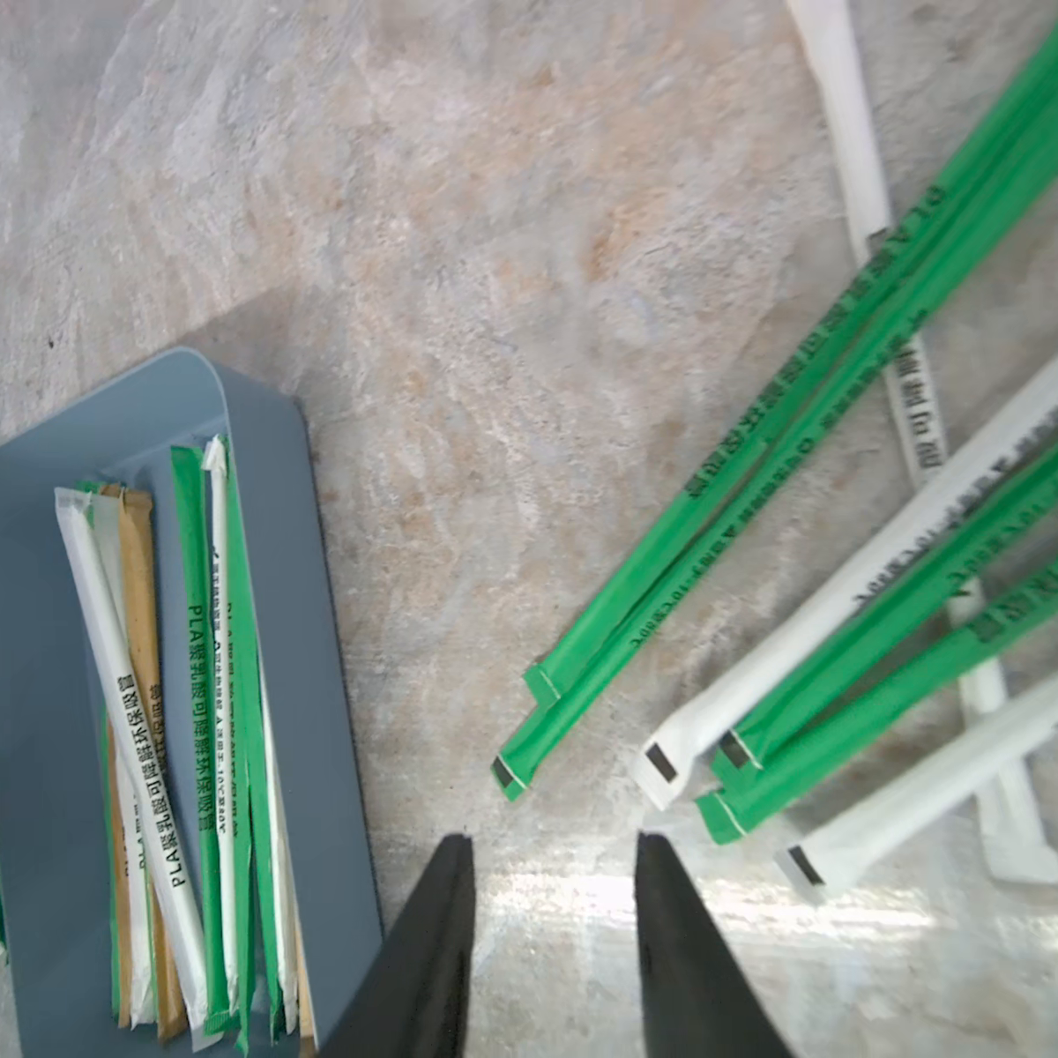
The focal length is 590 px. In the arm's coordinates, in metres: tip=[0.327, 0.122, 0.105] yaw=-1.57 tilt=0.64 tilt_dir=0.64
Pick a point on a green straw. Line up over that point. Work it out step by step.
Green straw: pixel (758, 791)
Spot straight below the gripper: (685, 734)
Gap right in the picture ≈ 0.020 m
Gap up in the picture ≈ -0.013 m
Picture right, in the arm's axes = (cos(yaw), sin(yaw)) = (cos(-1.57), sin(-1.57)) = (0.001, -1.000)
Picture up, in the arm's axes = (-sin(yaw), cos(yaw)) = (1.000, 0.001)
Move = gap right · picture right + gap up · picture up = 0.020 · (0.001, -1.000) + (-0.013) · (1.000, 0.001) = (-0.013, -0.020) m
Goal = tip + move = (0.327, 0.122) + (-0.013, -0.020) = (0.314, 0.102) m
Length of the move = √((-0.013)² + (-0.020)²) = 0.024 m
Already lined up (within 0.02 m)? 0.024 ≥ 0.02, so no
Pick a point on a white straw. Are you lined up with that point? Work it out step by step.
White straw: pixel (823, 865)
Spot straight below the gripper: (685, 734)
Gap right in the picture ≈ 0.036 m
Gap up in the picture ≈ -0.029 m
Picture right, in the arm's axes = (cos(yaw), sin(yaw)) = (cos(-1.57), sin(-1.57)) = (0.001, -1.000)
Picture up, in the arm's axes = (-sin(yaw), cos(yaw)) = (1.000, 0.001)
Move = gap right · picture right + gap up · picture up = 0.036 · (0.001, -1.000) + (-0.029) · (1.000, 0.001) = (-0.029, -0.036) m
Goal = tip + move = (0.327, 0.122) + (-0.029, -0.036) = (0.298, 0.086) m
Length of the move = √((-0.029)² + (-0.036)²) = 0.046 m
Lined up (within 0.02 m)? 0.046 ≥ 0.02, so no
